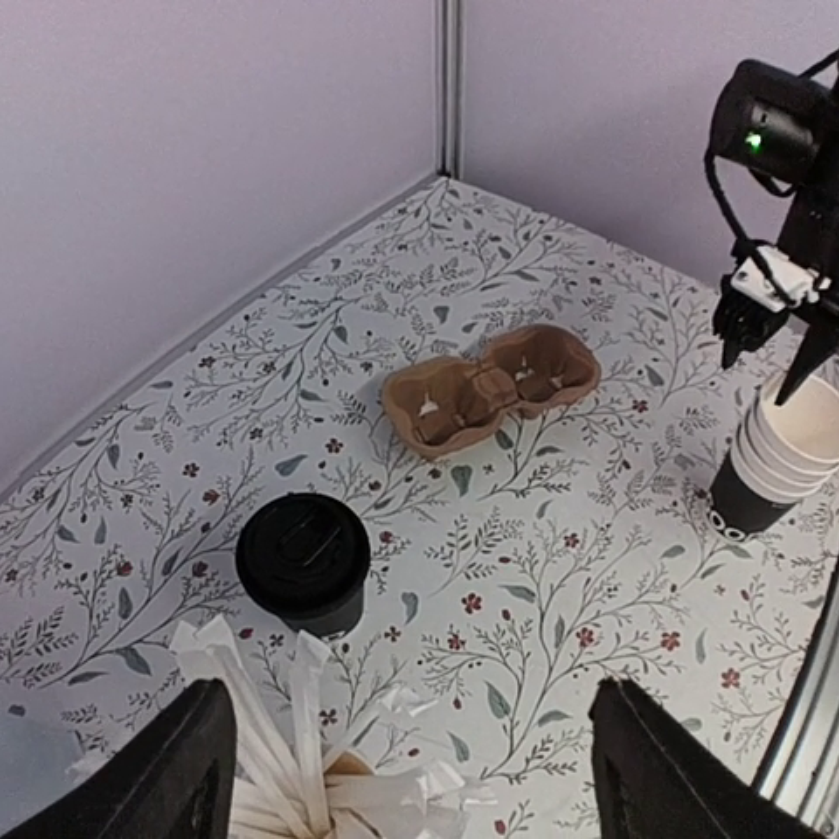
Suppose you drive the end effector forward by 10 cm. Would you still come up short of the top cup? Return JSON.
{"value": true}
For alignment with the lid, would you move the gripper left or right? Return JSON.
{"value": "left"}
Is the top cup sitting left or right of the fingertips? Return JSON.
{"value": "right"}
